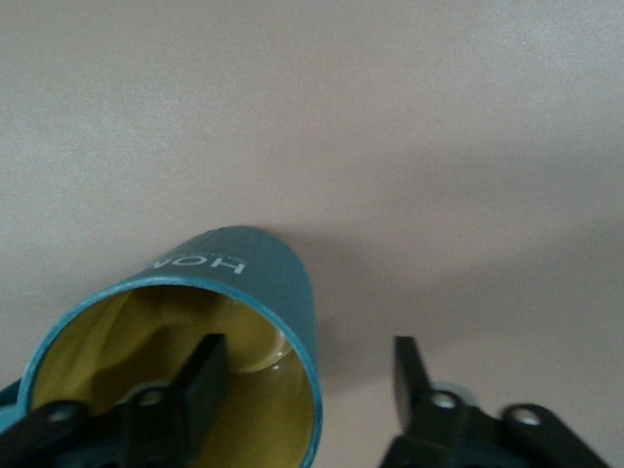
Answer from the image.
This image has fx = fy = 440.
Do we move right or left to line up with the cup at (241, 274)? I'm going with left.
Is moving up or moving down in the wrist cam view what aims the gripper at the cup at (241, 274)? It's up.
